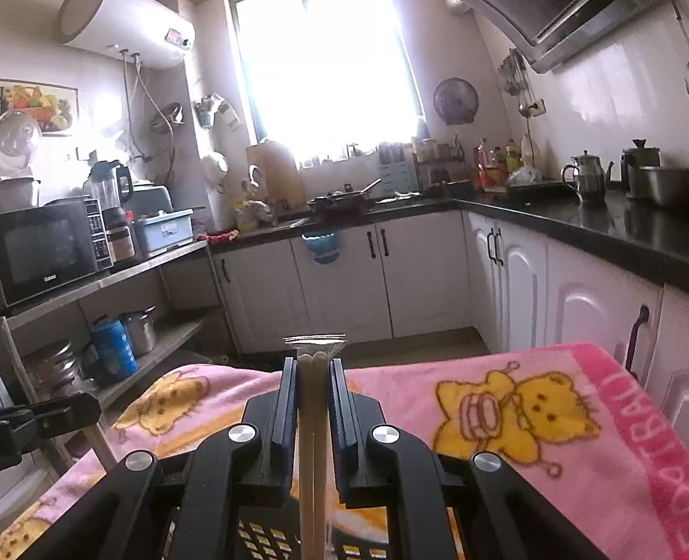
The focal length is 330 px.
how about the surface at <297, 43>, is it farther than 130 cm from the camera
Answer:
yes
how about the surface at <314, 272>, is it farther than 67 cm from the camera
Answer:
yes
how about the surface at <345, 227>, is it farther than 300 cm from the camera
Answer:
no
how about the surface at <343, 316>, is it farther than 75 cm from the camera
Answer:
yes
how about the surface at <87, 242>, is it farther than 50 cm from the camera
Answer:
yes
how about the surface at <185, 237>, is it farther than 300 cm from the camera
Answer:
no
